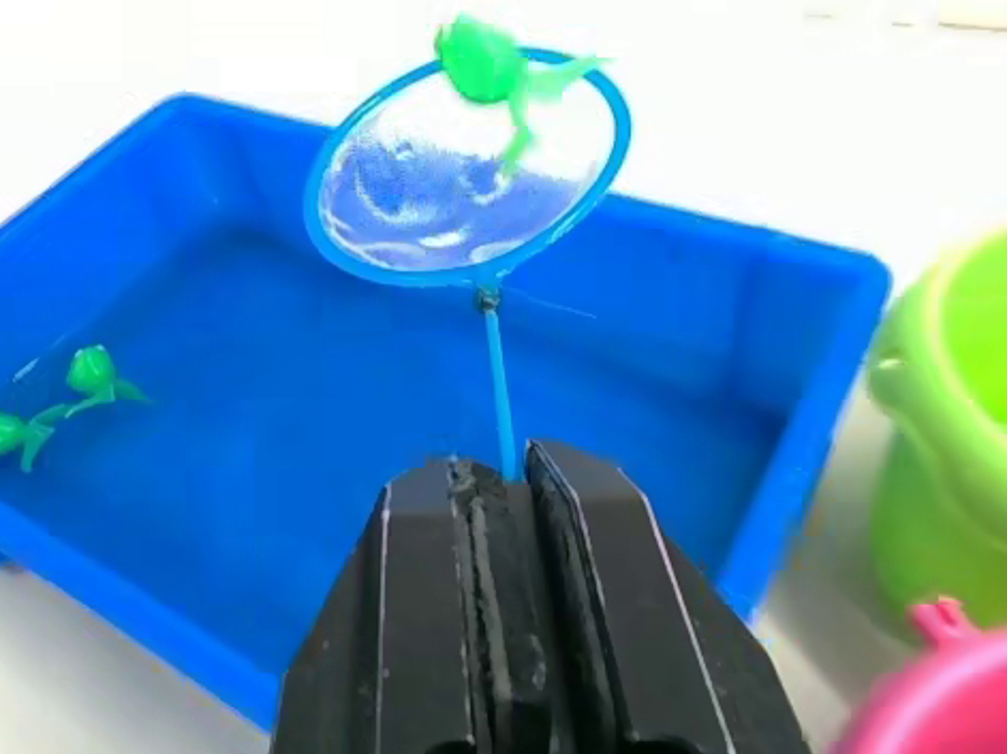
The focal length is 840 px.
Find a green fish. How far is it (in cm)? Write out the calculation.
Location: (486, 65)
Opposite edges: (446, 26), (536, 101)
Size in pixels = sqrt((536 - 446)**2 + (101 - 26)**2) = 117 px
Physical size ~ 2.8 cm
Depth = focal length * physical size / size in pixels = 840 * 2.8 / 117 = 20.1 cm
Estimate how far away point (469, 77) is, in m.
0.193
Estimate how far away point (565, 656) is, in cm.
6.4
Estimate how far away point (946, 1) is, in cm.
45.4
